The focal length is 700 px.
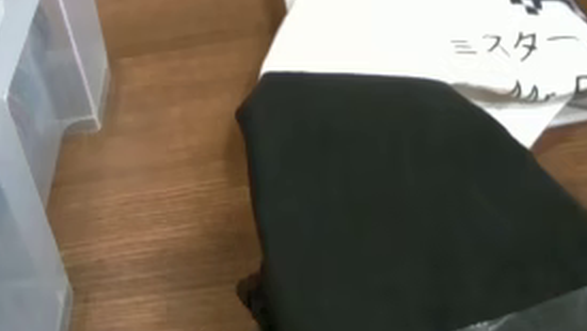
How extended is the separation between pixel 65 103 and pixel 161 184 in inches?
2.71

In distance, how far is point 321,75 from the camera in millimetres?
268

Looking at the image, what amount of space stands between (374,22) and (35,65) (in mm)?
161

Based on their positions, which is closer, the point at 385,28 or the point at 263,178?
the point at 263,178

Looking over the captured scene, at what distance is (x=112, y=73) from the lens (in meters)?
0.393

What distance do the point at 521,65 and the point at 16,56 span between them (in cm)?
21.1

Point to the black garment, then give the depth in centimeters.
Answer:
(451,248), 21.1 centimeters

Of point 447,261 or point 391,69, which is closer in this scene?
point 447,261

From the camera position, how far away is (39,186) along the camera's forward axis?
0.947 ft

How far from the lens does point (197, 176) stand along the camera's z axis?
32.8cm

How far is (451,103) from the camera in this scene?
0.255 meters

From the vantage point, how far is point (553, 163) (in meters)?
0.311

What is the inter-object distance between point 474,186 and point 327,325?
2.65 inches

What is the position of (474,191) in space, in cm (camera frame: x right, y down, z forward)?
(5.7, 0.8, 22.5)

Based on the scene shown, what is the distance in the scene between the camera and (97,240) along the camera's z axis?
305 millimetres

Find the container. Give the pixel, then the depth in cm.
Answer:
(11,56), 21.8 cm

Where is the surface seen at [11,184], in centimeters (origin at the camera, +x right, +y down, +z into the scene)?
(-9.3, 0.6, 22.1)

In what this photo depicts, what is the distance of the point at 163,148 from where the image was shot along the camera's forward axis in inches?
13.53

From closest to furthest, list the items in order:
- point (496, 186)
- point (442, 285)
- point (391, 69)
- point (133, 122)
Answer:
point (442, 285)
point (496, 186)
point (391, 69)
point (133, 122)
